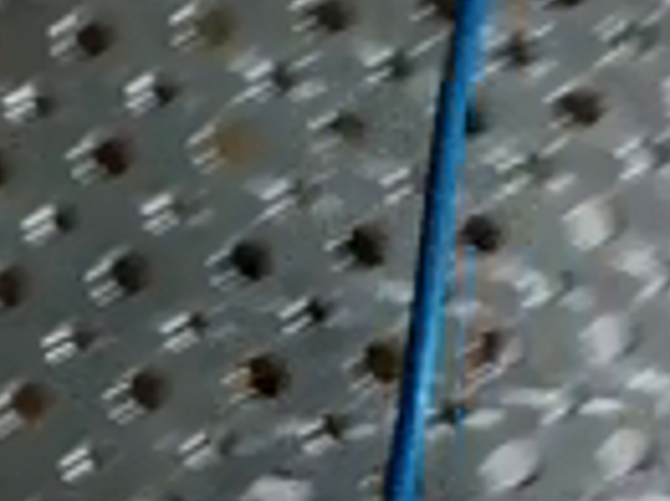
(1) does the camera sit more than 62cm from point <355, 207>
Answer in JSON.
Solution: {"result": false}
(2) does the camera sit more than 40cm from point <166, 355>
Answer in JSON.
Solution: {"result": false}
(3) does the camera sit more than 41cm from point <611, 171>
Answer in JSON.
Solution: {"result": false}
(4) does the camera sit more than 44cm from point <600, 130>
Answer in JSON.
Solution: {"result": false}
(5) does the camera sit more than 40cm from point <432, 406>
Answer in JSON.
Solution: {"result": false}
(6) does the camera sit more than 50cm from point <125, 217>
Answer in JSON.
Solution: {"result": false}
